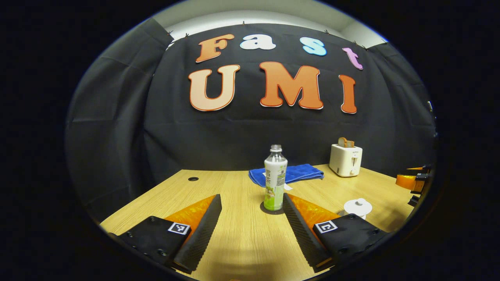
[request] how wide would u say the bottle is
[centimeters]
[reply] 5.5 centimetres.
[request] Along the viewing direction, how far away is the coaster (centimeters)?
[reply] 33.0 centimetres.
